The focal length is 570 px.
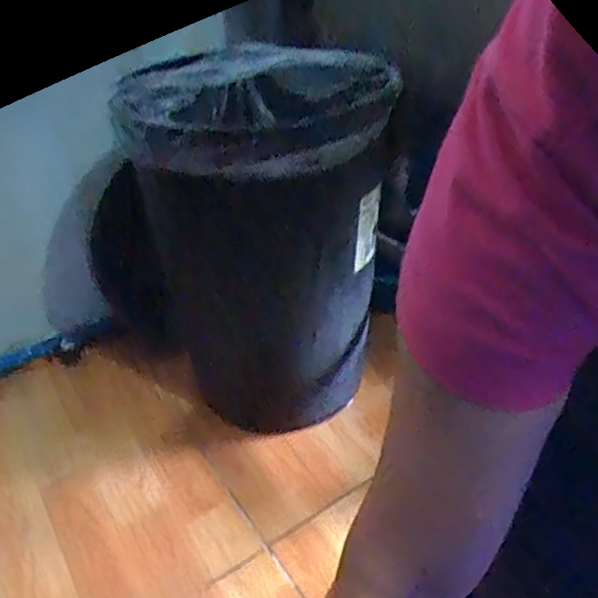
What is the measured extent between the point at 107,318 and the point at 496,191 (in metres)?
1.064

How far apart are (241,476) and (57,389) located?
0.488 m

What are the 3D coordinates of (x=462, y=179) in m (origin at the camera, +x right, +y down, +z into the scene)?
(0.068, -0.050, 0.237)

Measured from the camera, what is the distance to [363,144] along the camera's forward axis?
708 mm

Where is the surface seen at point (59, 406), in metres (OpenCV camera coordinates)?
(-0.499, 0.223, 1.184)

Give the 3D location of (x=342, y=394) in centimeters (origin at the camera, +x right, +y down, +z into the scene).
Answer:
(7.3, 16.2, 96.2)

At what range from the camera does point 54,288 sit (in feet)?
3.290

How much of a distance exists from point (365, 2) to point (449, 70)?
11.52 inches

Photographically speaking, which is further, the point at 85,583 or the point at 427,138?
the point at 427,138

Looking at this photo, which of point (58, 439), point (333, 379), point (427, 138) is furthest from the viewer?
point (58, 439)

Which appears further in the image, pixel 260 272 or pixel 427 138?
pixel 427 138

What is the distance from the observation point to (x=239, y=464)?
901 mm

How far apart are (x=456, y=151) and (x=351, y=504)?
0.692 meters

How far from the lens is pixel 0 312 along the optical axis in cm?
103.7

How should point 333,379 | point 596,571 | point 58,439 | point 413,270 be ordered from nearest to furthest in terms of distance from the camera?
1. point 413,270
2. point 596,571
3. point 333,379
4. point 58,439

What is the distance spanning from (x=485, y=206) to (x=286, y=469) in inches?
30.72

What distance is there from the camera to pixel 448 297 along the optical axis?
0.253 m

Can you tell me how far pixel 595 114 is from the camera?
195 millimetres

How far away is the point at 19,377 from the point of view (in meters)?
1.092

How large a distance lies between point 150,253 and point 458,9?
715mm

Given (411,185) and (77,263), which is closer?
(77,263)

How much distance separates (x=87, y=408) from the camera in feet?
4.039

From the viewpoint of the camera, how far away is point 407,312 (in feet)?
0.905
